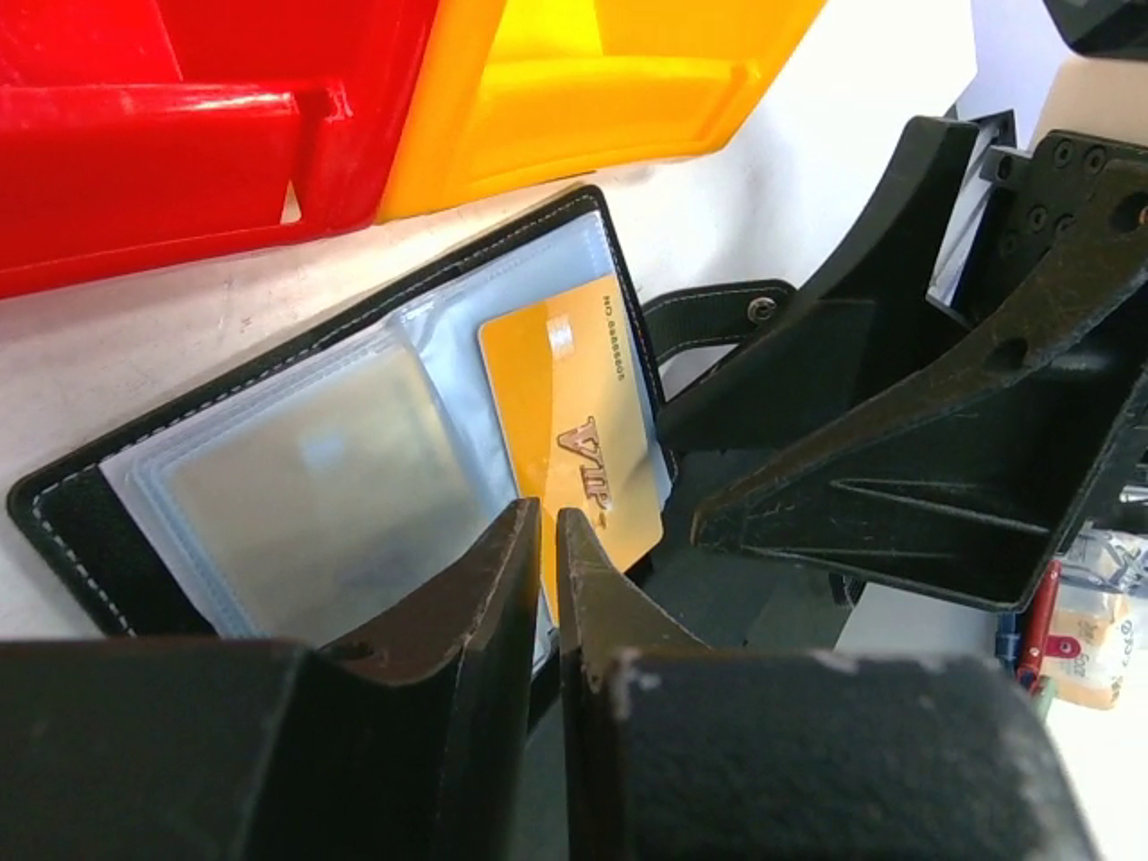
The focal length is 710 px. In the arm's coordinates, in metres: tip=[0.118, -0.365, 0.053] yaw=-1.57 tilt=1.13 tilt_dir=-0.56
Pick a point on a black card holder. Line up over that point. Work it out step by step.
Black card holder: pixel (69, 512)
Going straight down, the gripper lands at: (458, 508)
Error right in the picture ≈ -0.078 m
Error up in the picture ≈ 0.005 m
Picture right, in the arm's axes = (cos(yaw), sin(yaw)) = (cos(-1.57), sin(-1.57)) = (0.001, -1.000)
Picture up, in the arm's axes = (-sin(yaw), cos(yaw)) = (1.000, 0.001)
Move = error right * picture right + error up * picture up = -0.078 * (0.001, -1.000) + 0.005 * (1.000, 0.001) = (0.005, 0.078) m
Goal = tip + move = (0.118, -0.365) + (0.005, 0.078) = (0.123, -0.287) m
Length of the move = sqrt(0.005^2 + 0.078^2) = 0.078 m
Lined up before moving (within 0.02 m)? 0.078 >= 0.02, so no
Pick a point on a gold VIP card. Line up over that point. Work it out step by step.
Gold VIP card: pixel (567, 384)
Going straight down, the gripper lands at: (458, 508)
Error right in the picture ≈ 0.033 m
Error up in the picture ≈ 0.031 m
Picture right, in the arm's axes = (cos(yaw), sin(yaw)) = (cos(-1.57), sin(-1.57)) = (0.001, -1.000)
Picture up, in the arm's axes = (-sin(yaw), cos(yaw)) = (1.000, 0.001)
Move = error right * picture right + error up * picture up = 0.033 * (0.001, -1.000) + 0.031 * (1.000, 0.001) = (0.031, -0.033) m
Goal = tip + move = (0.118, -0.365) + (0.031, -0.033) = (0.149, -0.398) m
Length of the move = sqrt(0.031^2 + (-0.033)^2) = 0.045 m
Lined up before moving (within 0.02 m)? 0.045 >= 0.02, so no
